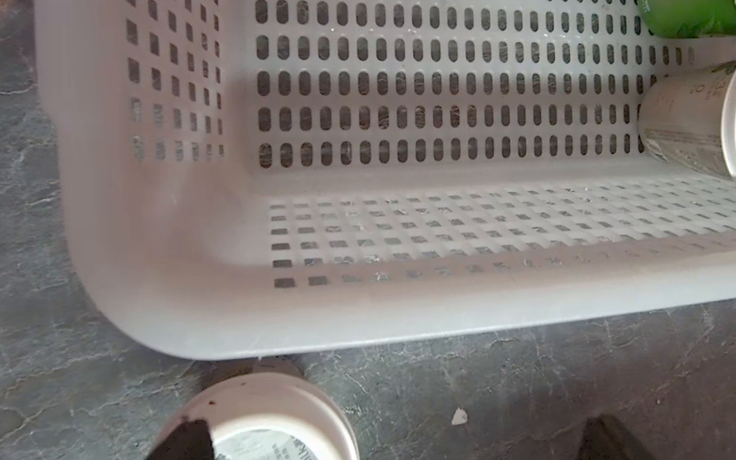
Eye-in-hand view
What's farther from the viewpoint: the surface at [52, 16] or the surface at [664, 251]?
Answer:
the surface at [664, 251]
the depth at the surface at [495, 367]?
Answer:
27.7cm
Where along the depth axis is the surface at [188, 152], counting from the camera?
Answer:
18.0cm
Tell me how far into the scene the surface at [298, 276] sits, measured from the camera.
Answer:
15.9cm
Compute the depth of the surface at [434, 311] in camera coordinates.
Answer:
15.3cm
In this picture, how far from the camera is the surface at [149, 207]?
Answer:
14.5cm
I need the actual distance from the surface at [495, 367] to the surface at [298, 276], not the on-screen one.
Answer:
15.9cm
